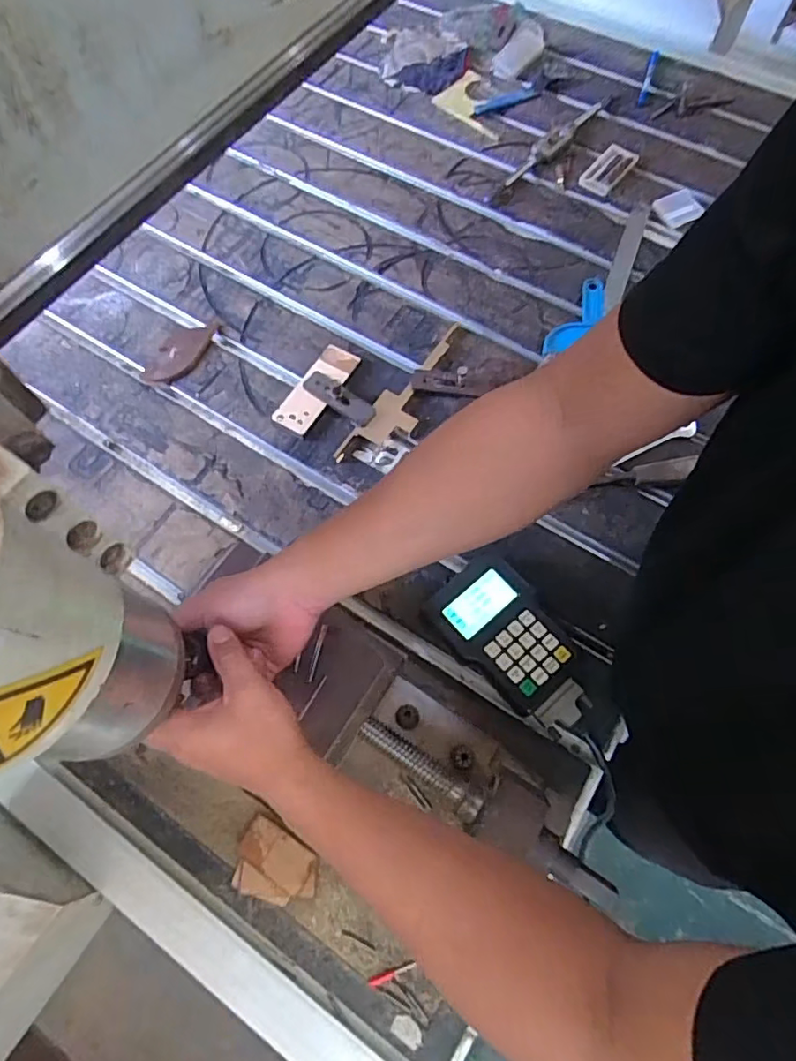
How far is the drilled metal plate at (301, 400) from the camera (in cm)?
70.6
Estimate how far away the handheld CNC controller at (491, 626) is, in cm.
58.0
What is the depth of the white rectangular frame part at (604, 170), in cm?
85.4
